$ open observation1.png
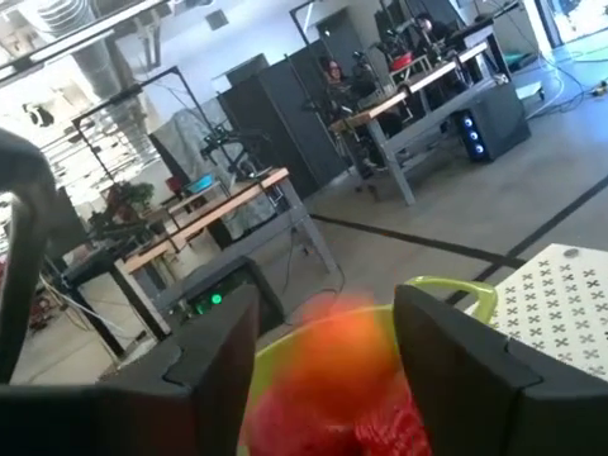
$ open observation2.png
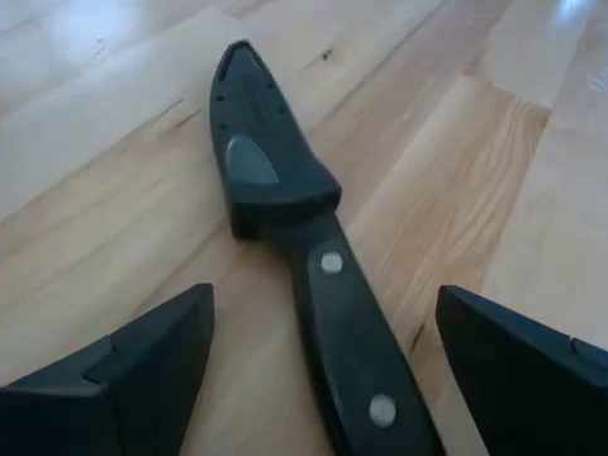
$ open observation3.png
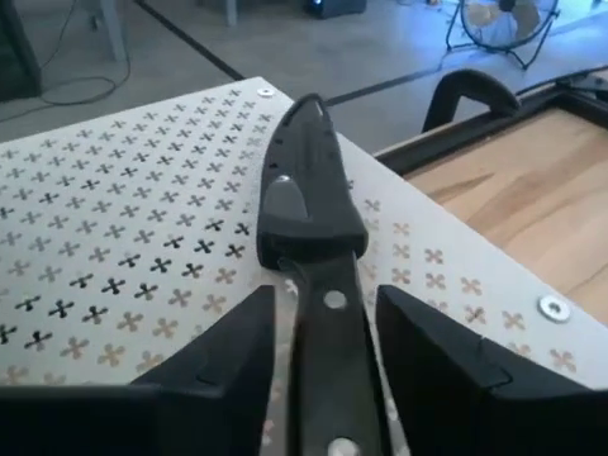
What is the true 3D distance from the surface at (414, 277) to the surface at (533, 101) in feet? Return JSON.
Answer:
{"value_ft": 1.6}
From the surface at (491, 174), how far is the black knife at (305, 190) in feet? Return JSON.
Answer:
{"value_ft": 1.1}
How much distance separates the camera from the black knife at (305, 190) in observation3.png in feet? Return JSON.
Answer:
{"value_ft": 0.5}
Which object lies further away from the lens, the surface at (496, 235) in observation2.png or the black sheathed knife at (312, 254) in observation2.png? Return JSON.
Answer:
{"value": "surface at (496, 235) in observation2.png"}
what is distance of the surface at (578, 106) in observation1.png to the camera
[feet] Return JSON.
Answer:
{"value_ft": 11.4}
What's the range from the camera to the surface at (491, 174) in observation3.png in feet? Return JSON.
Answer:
{"value_ft": 1.4}
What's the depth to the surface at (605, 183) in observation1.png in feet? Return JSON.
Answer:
{"value_ft": 7.5}
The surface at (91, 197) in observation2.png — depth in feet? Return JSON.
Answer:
{"value_ft": 0.4}
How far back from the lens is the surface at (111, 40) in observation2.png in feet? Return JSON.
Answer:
{"value_ft": 0.6}
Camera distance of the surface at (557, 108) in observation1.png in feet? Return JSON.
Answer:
{"value_ft": 12.0}
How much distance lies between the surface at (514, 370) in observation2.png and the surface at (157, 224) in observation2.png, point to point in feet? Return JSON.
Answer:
{"value_ft": 0.3}
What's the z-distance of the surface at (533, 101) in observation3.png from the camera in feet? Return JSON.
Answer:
{"value_ft": 1.7}
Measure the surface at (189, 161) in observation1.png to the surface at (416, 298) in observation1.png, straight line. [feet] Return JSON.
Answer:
{"value_ft": 11.8}
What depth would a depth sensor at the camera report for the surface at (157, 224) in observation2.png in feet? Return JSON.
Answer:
{"value_ft": 0.4}
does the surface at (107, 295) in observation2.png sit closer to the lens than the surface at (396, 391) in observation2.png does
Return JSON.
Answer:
{"value": false}
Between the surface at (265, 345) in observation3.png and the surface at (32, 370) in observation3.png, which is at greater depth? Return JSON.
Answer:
{"value": "surface at (32, 370) in observation3.png"}
